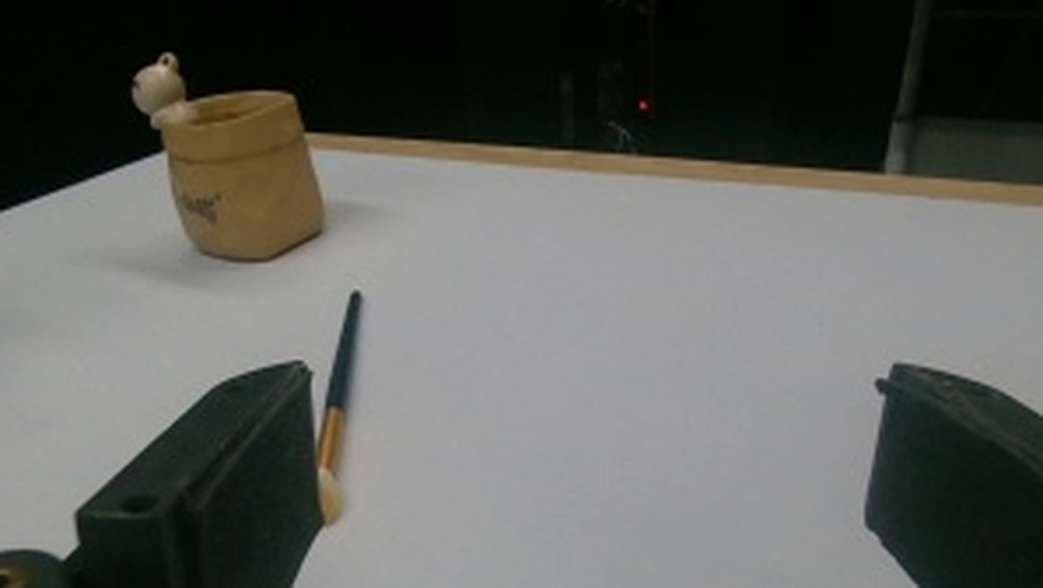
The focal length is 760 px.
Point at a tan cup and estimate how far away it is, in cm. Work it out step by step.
Pixel: (246, 194)
Endpoints: (173, 195), (308, 158)
Apparent size = sqrt((308 - 173)^2 + (195 - 158)^2) = 140 px
True size: about 7.6 cm
Distance from the camera = focal length * true size / apparent size = 760 * 7.6 / 140 = 41.3 cm
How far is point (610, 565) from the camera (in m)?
0.206
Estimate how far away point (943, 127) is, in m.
1.501
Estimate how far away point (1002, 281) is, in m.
0.313
